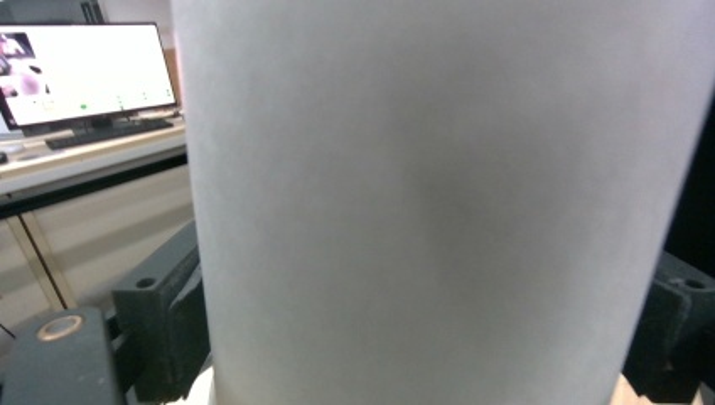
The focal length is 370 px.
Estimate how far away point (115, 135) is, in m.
1.42
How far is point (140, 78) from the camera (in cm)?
157.7
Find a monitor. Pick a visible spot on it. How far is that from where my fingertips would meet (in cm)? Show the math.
Where the fingertips would meet: at (389, 227), depth ≈ 11.4 cm
Monitor: at (80, 71), depth ≈ 141.5 cm
Ahead = object depth − fingertip depth = 141.5 − 11.4 = 130.1 cm
Right of the fingertips ≈ -109.3 cm
Down from the fingertips ≈ -51.9 cm
Distance = √(ahead² + right² + down²) = √(130.1² + (-109.3)² + (-51.9)²) = 177.7 cm
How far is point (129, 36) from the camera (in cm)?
151.1
